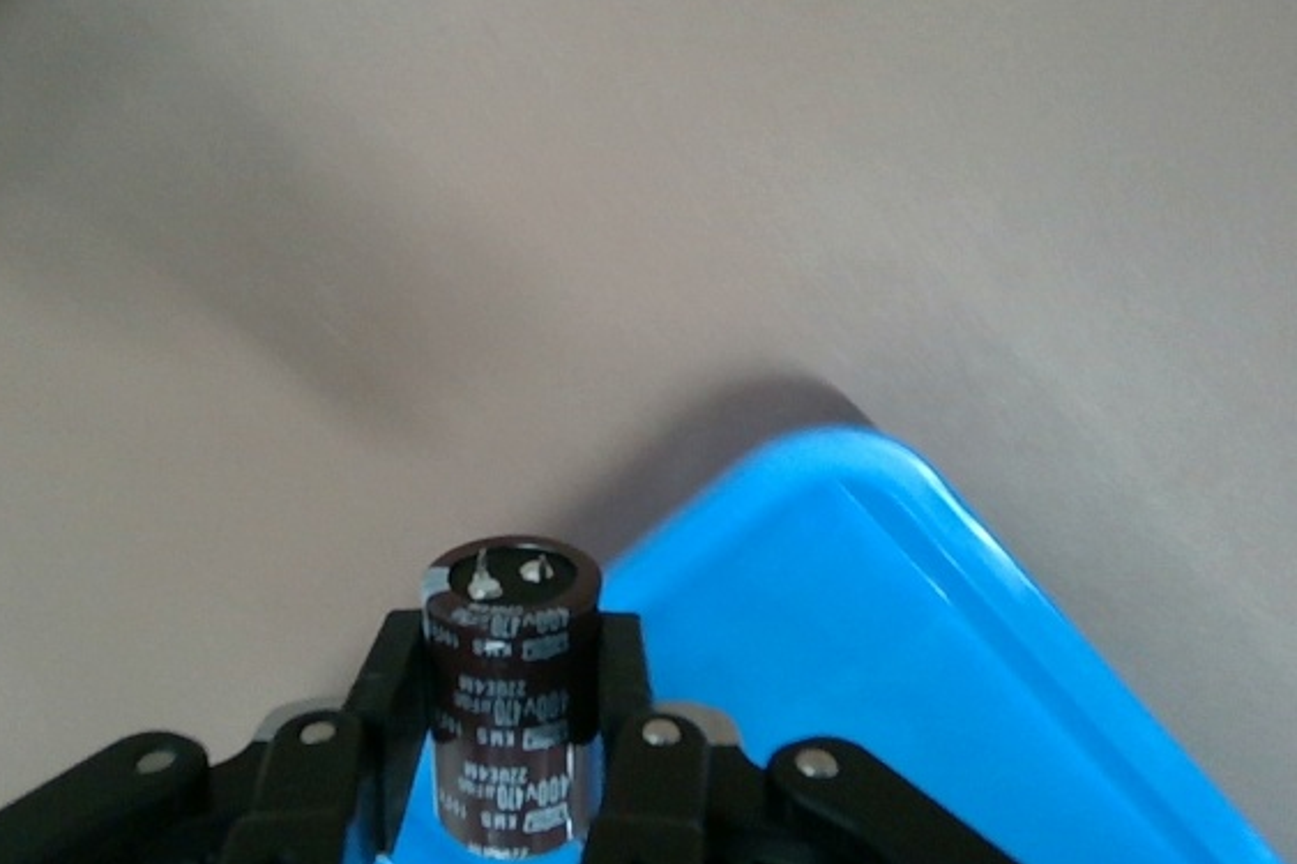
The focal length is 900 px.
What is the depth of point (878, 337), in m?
0.265
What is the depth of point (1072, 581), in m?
0.283
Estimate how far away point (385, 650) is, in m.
0.146
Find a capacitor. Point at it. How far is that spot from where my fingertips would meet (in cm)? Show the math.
Where the fingertips would meet: pixel (511, 695), depth ≈ 16.4 cm
Capacitor: pixel (507, 694), depth ≈ 14.6 cm
Forward = object depth - fingertip depth = 14.6 - 16.4 = -1.8 cm
Right of the fingertips ≈ 0.1 cm
Down from the fingertips ≈ -0.7 cm
Distance = √(forward² + right² + down²) = √((-1.8)² + 0.1² + (-0.7)²) = 1.9 cm
